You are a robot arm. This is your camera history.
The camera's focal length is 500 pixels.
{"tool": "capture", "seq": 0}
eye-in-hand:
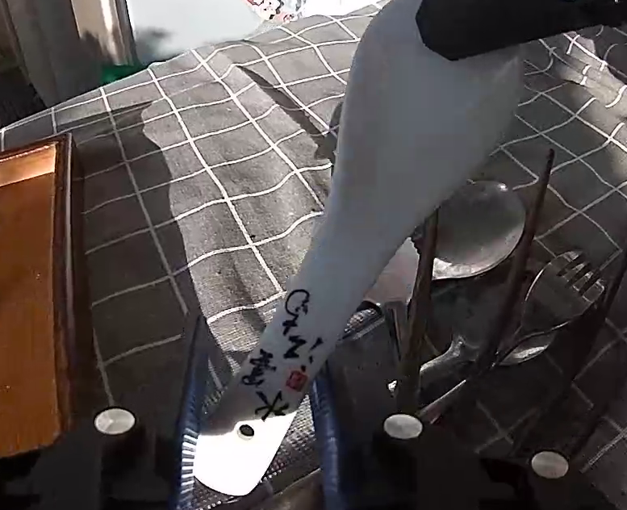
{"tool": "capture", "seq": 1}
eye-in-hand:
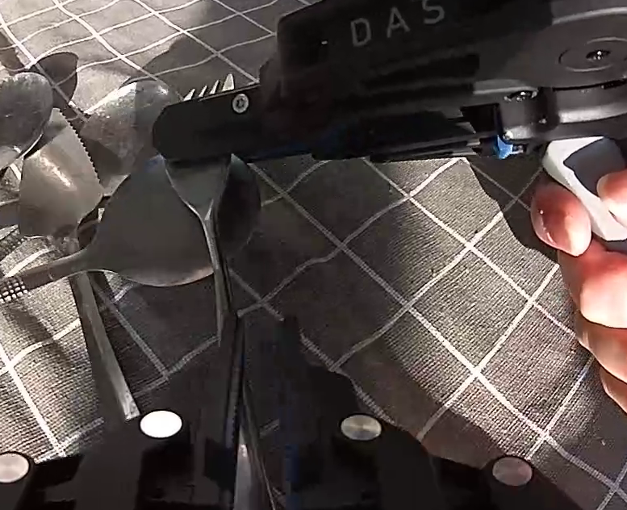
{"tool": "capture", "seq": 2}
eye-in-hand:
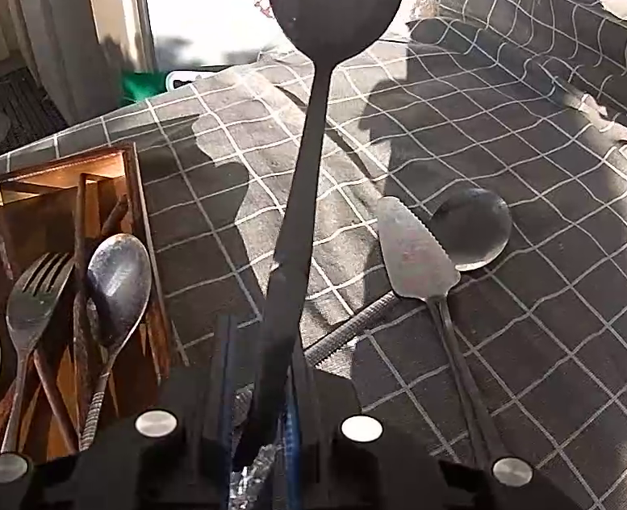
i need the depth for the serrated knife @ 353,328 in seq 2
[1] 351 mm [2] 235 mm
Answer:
2
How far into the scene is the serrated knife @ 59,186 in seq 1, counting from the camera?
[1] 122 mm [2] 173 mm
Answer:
2
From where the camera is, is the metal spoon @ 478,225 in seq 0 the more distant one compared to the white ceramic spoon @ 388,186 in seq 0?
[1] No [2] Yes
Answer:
2
